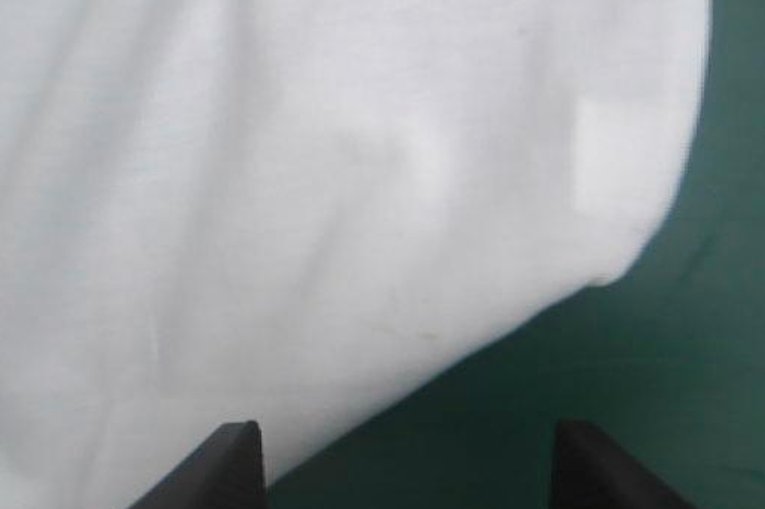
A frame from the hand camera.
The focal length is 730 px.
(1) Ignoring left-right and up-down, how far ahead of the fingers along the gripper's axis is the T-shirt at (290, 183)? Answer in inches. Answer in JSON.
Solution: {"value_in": 1.9}
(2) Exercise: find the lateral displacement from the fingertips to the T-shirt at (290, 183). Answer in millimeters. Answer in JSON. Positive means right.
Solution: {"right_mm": -23}
